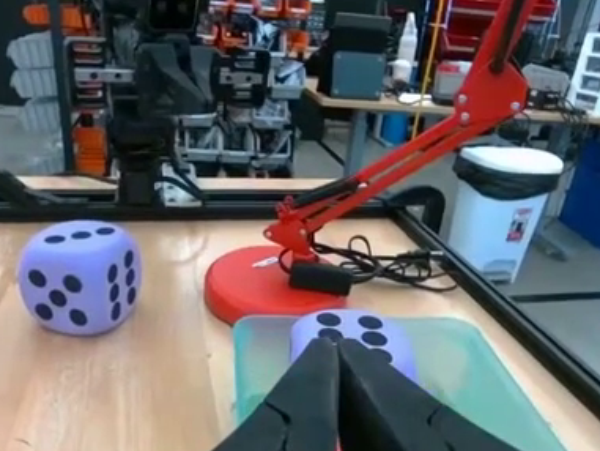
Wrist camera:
What would you say the width of the purple-blue die seen at (79, 267) is in millimeters? Reply in plain English.
roughly 103mm
What's the z-distance of the purple-blue die seen at (79, 267) from the camera in millimeters? Reply in plain English.
Approximately 419mm.
